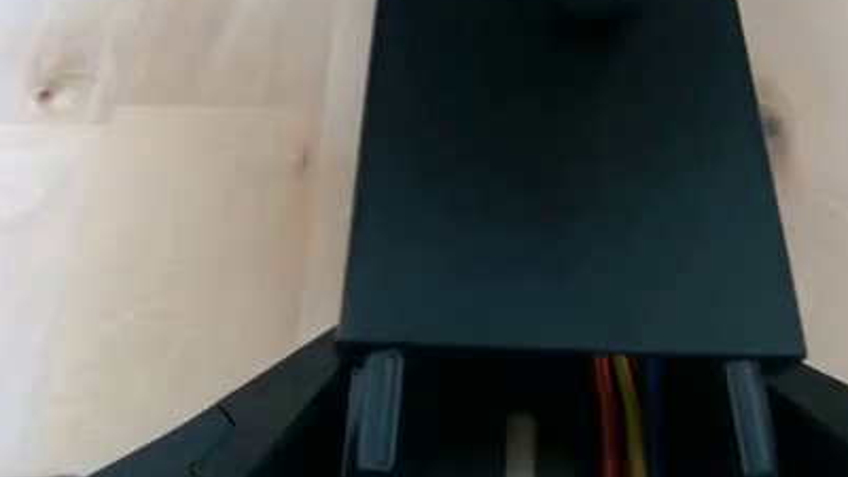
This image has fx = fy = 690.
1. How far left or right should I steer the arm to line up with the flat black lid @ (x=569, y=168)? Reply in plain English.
It's 0.1 cm to the right.
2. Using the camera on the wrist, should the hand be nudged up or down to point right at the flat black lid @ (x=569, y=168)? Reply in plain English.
Up from the camera's view.
